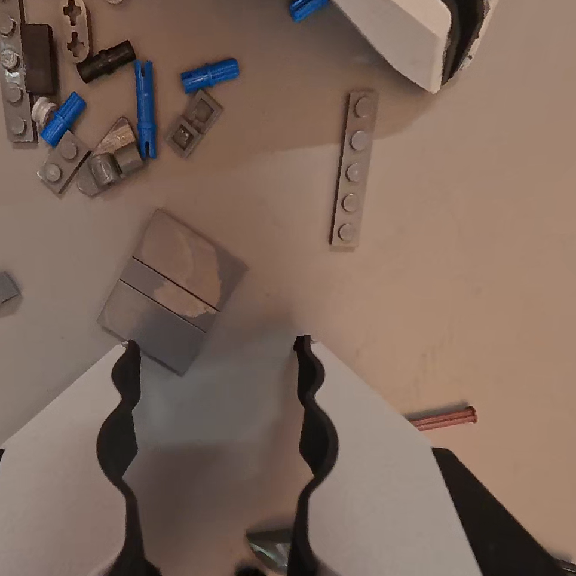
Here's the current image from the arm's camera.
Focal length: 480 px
camera range to the surface at [431, 206] (centimeters) = 15.8
the surface at [209, 328] depth (centimeters) = 15.4
camera-to-surface at [218, 42] distance (centimeters) = 14.8
measured distance the surface at [493, 447] to the surface at [209, 328] (centimeters) = 10.6
the surface at [422, 279] depth estimate (centimeters) = 16.0
3D dist the surface at [434, 318] to the surface at [359, 207] (centimeters) = 4.2
